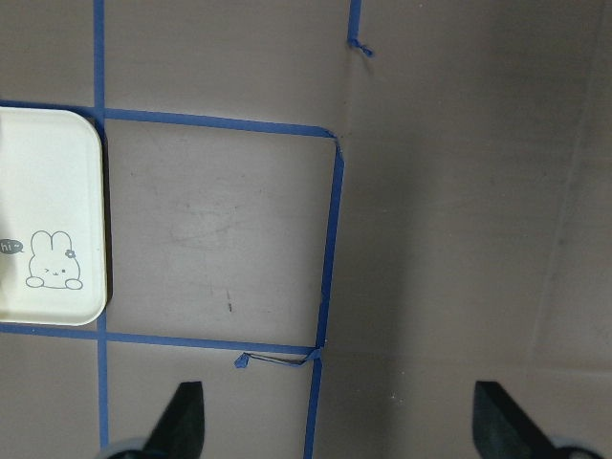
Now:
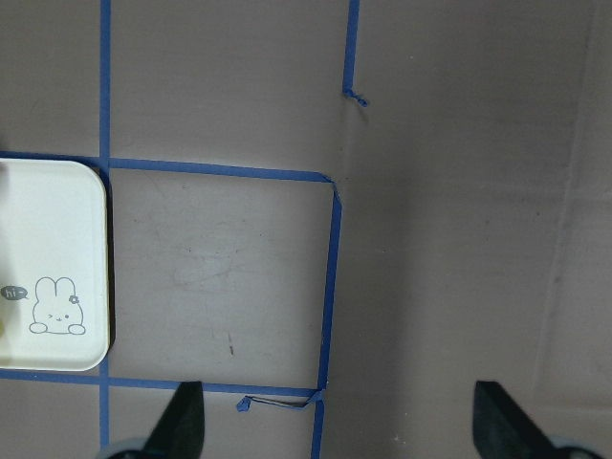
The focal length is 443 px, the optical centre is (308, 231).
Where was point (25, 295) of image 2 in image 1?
[21, 249]
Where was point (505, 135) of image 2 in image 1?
[515, 90]
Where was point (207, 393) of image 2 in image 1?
[205, 349]
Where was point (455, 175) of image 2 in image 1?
[462, 132]
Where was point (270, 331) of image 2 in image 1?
[269, 289]
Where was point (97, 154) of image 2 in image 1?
[91, 104]
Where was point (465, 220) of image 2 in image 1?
[470, 179]
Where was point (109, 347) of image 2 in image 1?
[106, 302]
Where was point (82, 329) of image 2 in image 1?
[79, 284]
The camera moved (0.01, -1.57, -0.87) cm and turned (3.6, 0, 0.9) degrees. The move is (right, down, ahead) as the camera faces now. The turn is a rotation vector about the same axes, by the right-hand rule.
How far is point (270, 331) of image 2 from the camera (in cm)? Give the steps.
Match in image 1: (269, 289)
Lens distortion: small
Without the rotation = (269, 289) rotated by (-3.6, 0, -0.9) degrees = (270, 318)
Shift in y = 318 - 331 = -13 px
Pixels from centre = 318 - 231 = 87 px
Depth = (focal length × move down - pixels from centre × move ahead) / shift = (443 × (-1.57) - 87 × (-0.87)) / (-13) = (-695.51 - (-75.69)) / (-13) = -619.82 / (-13) = 47.7 cm
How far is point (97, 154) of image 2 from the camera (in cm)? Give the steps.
Match in image 1: (91, 104)
Lens distortion: small
Without the rotation = (91, 104) rotated by (-3.6, 0, -0.9) degrees = (93, 137)
Shift in y = 137 - 154 = -17 px
Pixels from centre = 137 - 231 = -94 px
Depth = (focal length × move down - pixels from centre × move ahead) / shift = (443 × (-1.57) - (-94) × (-0.87)) / (-17) = (-695.51 - 81.78) / (-17) = -777.29 / (-17) = 45.7 cm
